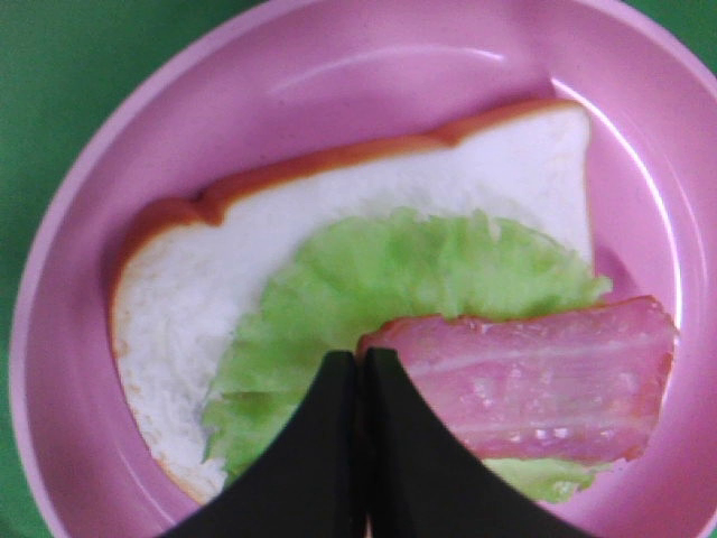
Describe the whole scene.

A pink round dish sits on a green surface and holds a slice of white bread with a brown crust, topped with a leaf of lettuce and a strip of bacon. The dark jaws of a gripper reach in from the bottom of the view, with their tips at the left end of the bacon.

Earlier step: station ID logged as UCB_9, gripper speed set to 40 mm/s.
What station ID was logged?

The logged station ID was UCB_9.

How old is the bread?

I can't tell the bread's age from a photo.

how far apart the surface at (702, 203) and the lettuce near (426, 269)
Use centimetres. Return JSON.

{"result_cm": 8.6}

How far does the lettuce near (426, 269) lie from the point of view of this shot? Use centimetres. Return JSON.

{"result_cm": 14.1}

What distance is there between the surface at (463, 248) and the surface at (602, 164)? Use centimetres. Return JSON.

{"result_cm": 5.3}

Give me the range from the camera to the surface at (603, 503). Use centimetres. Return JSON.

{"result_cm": 19.0}

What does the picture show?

It shows a gripper at a strip of bacon lying over lettuce and a slice of bread in a pink dish.

